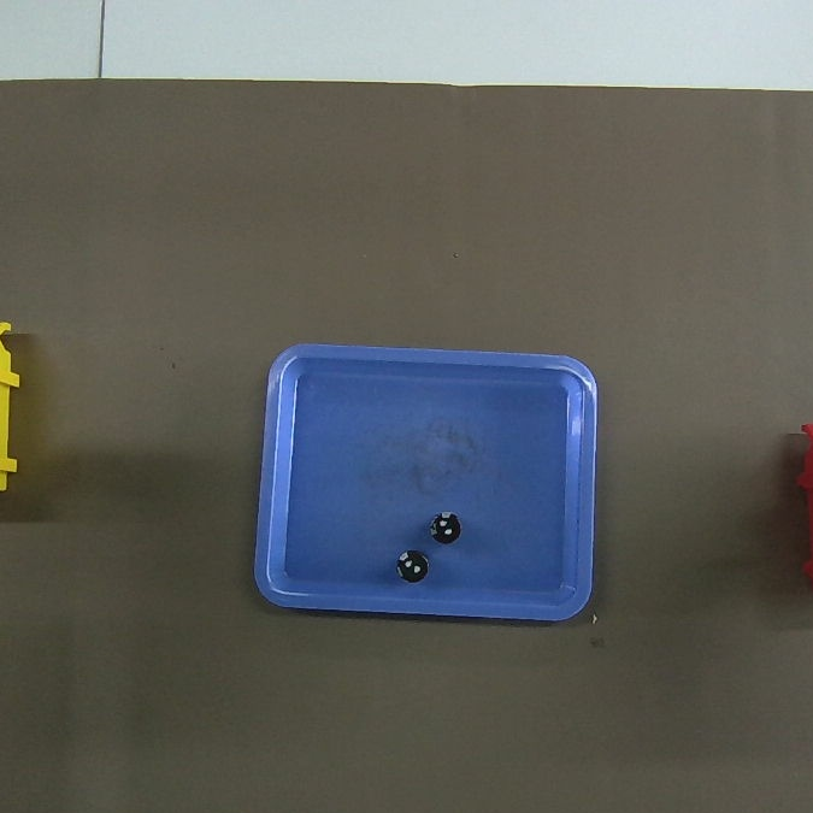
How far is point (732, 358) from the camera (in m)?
0.87
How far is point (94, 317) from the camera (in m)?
0.87
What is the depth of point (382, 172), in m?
0.89
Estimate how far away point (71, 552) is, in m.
0.84
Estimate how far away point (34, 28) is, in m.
0.91
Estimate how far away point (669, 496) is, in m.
0.85
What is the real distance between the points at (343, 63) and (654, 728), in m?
0.77
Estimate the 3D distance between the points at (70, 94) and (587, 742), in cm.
87.1
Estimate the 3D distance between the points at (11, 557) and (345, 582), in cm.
34.1
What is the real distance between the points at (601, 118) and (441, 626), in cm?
56.6
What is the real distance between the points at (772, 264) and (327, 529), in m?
0.55
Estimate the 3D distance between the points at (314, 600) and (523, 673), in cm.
22.3
